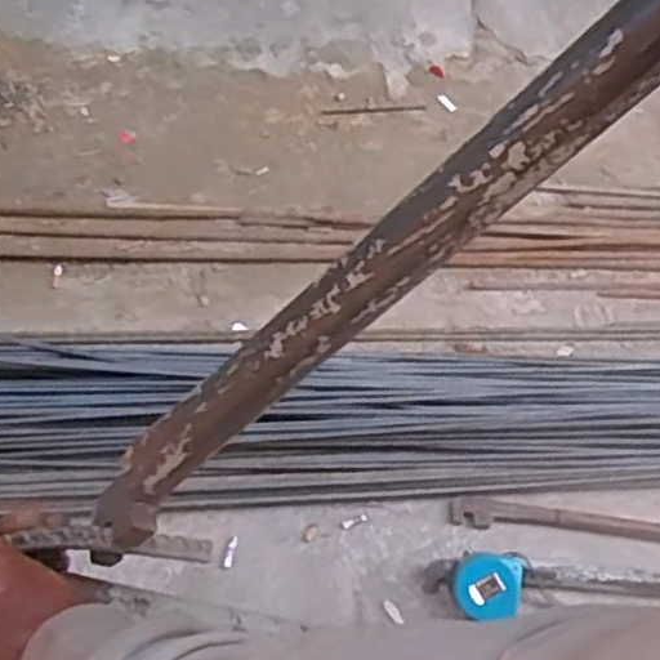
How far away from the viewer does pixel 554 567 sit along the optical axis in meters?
1.052

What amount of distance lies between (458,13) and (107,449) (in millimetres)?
1195

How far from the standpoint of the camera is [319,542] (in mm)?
1070

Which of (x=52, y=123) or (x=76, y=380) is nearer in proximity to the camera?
(x=76, y=380)

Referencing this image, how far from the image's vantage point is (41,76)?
1.549 m

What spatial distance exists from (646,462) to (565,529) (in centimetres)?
15.5

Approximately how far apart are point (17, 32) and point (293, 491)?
1.027m

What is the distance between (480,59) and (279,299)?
0.802m

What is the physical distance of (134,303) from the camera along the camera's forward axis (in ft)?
4.157

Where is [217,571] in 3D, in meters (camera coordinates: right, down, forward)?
(-0.132, 0.282, 1.025)

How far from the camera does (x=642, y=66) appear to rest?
27.8 cm

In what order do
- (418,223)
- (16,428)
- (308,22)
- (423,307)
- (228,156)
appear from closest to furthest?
(418,223), (16,428), (423,307), (228,156), (308,22)

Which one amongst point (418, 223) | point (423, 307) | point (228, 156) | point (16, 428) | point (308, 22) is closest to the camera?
point (418, 223)

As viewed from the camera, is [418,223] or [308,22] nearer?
[418,223]

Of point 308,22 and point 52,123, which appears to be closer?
point 52,123

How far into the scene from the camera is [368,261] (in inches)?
13.57

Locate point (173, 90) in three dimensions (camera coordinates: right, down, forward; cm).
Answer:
(-28.2, -43.0, 157.6)

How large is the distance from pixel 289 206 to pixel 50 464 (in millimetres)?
576

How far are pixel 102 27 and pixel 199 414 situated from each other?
4.560 feet

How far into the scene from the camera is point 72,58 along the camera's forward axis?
5.213 ft

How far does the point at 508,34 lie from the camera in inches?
71.77

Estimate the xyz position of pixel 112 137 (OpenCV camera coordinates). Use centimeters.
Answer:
(-36.7, -32.6, 148.3)

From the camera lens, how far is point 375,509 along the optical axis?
1.099 metres
